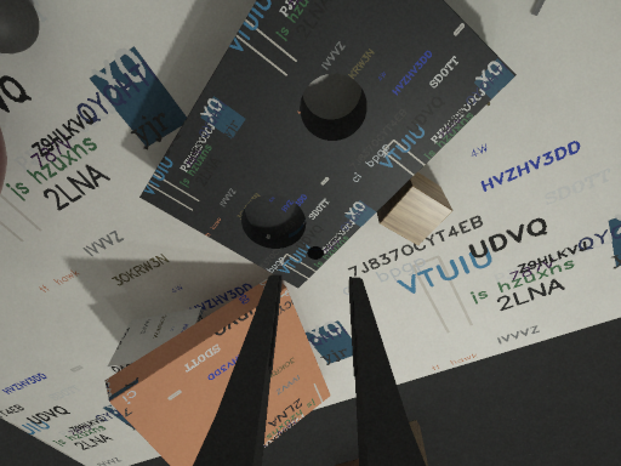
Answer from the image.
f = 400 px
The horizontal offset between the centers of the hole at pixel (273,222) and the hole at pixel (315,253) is 41 millimetres.
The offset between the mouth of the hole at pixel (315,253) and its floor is 13 millimetres.
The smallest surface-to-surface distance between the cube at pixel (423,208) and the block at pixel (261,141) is 6 millimetres.
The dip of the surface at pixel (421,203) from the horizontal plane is 0 degrees.
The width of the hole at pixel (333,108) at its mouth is 41 millimetres.
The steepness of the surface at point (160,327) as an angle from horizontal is 90 degrees.
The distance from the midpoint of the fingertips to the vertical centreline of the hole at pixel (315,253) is 85 millimetres.
